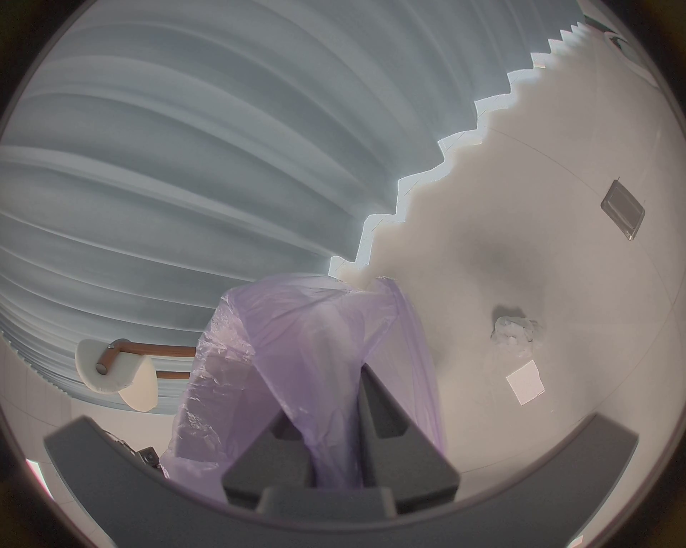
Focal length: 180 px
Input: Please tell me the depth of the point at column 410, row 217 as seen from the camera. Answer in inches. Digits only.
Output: 21.4
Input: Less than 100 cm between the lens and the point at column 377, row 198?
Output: yes
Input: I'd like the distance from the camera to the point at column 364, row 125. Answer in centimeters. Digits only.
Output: 37.5
